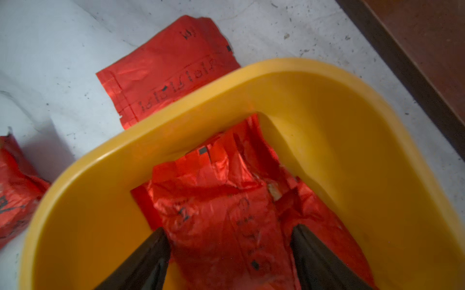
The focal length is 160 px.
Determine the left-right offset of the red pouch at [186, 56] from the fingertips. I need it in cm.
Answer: Left 3.4 cm
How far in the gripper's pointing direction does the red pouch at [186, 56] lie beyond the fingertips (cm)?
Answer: About 7.4 cm
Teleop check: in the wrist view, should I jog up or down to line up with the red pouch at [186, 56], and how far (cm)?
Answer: Up 8.6 cm
